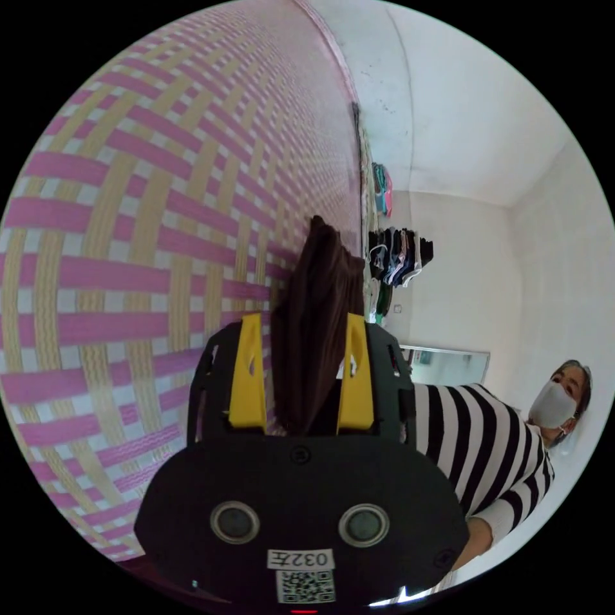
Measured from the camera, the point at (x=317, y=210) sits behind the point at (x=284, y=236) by 11 cm.
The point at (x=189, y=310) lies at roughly 12 cm from the camera.
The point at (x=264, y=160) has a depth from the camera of 17 cm.
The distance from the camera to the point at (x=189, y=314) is 12 cm.
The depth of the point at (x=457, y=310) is 198 cm.
